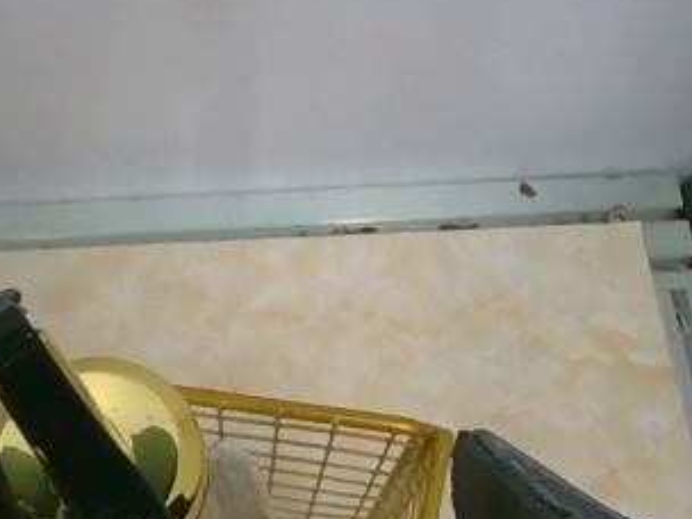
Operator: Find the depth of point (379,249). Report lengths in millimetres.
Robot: 510 mm
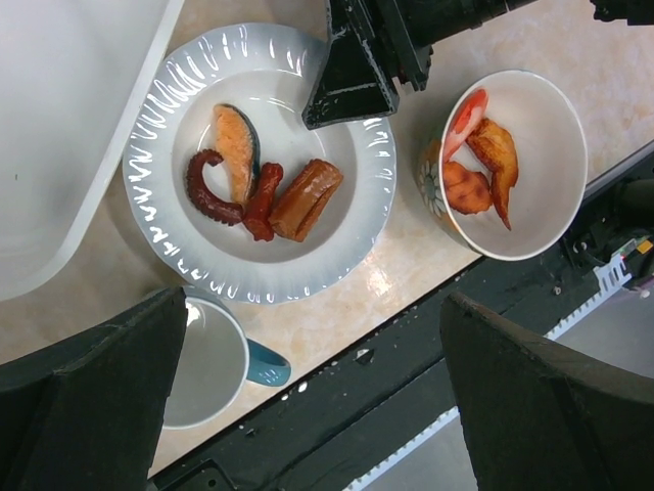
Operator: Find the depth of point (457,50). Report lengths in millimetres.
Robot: 424 mm
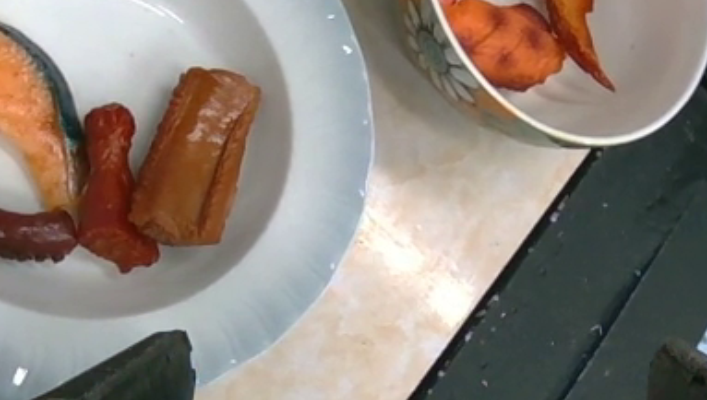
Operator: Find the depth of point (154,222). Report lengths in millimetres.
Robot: 291 mm
